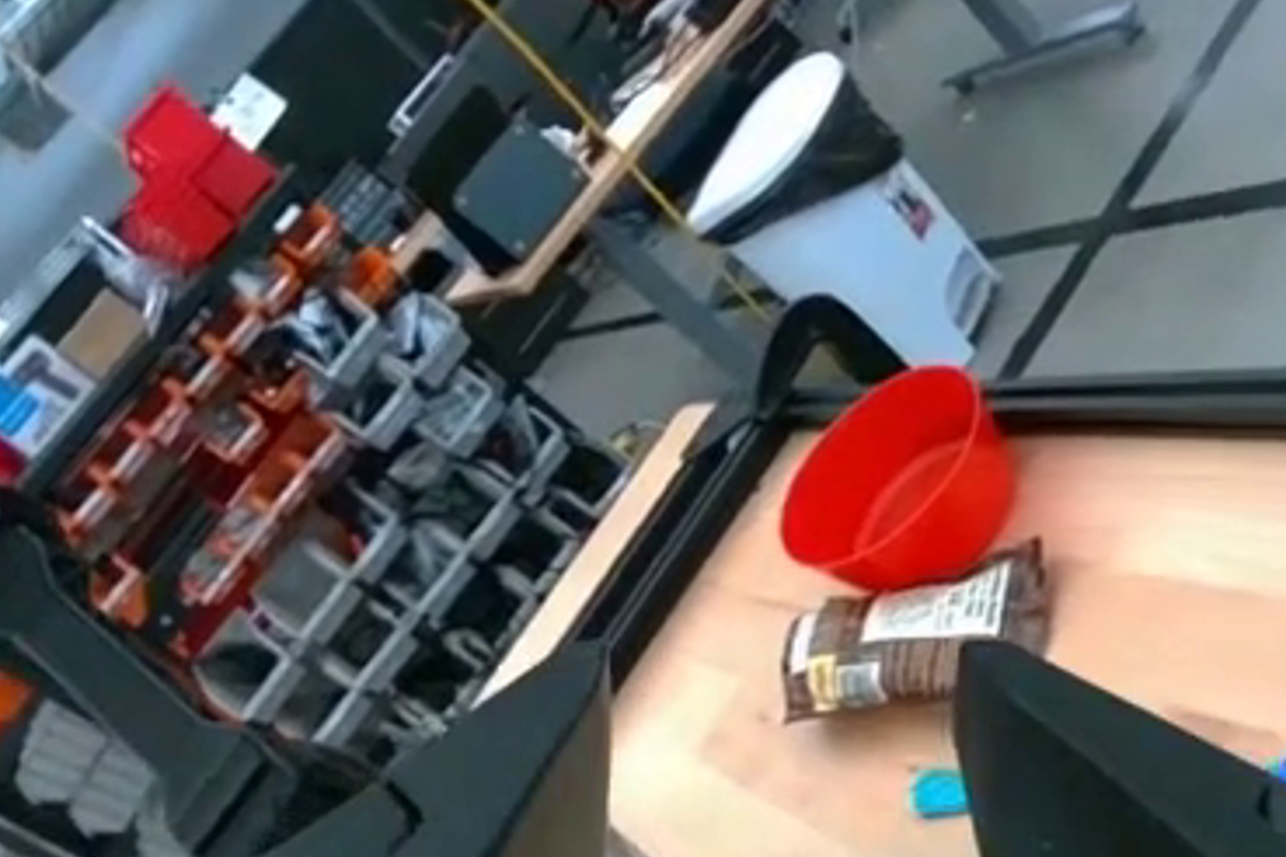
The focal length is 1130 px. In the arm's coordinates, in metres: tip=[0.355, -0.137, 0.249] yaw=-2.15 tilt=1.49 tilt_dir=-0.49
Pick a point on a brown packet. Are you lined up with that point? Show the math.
Brown packet: pixel (869, 653)
Where the gripper would land if lowered straight down: below the image
Offset right in the image ~ -0.105 m
Offset up in the image ~ 0.304 m
Image right, in the arm's axes = (cos(yaw), sin(yaw)) = (cos(-2.15), sin(-2.15)) = (-0.547, -0.837)
Image up, in the arm's axes = (-sin(yaw), cos(yaw)) = (0.837, -0.547)
Move = offset right * image right + offset up * image up = -0.105 * (-0.547, -0.837) + 0.304 * (0.837, -0.547) = (0.312, -0.078) m
New position = tip + move = (0.355, -0.137) + (0.312, -0.078) = (0.667, -0.215) m
Length of the move = sqrt(0.312**2 + (-0.078)**2) = 0.322 m
Lined up (within 0.02 m)? 0.322 >= 0.02, so no
